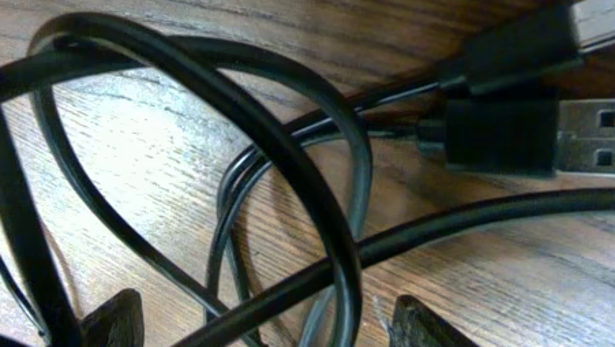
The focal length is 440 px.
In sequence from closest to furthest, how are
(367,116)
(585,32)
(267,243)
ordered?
(585,32)
(367,116)
(267,243)

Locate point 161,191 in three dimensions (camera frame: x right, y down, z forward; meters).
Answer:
(-0.044, 0.006, 0.130)

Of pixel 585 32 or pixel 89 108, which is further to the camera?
pixel 89 108

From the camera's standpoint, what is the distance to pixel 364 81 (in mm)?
90

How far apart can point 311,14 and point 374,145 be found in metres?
0.030

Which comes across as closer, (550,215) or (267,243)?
(550,215)

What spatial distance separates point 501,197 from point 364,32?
41mm

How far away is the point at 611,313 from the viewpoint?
90mm

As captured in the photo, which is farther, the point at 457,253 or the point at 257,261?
the point at 257,261

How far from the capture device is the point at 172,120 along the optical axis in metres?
0.116

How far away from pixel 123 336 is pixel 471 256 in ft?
0.234

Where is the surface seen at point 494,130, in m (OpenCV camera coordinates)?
(0.032, -0.008, 0.079)

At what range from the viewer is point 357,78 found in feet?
0.295

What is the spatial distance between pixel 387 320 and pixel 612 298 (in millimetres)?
47

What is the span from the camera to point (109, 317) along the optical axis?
76mm

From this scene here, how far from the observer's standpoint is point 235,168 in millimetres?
112

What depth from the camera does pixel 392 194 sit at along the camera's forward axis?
9.8 centimetres

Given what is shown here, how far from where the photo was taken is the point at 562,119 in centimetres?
7.7

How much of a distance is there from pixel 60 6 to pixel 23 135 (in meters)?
0.057

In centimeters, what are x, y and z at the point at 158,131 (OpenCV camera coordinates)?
(-4.1, -1.2, 12.0)

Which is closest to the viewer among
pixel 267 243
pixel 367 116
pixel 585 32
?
pixel 585 32

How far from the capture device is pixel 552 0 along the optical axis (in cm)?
7.1
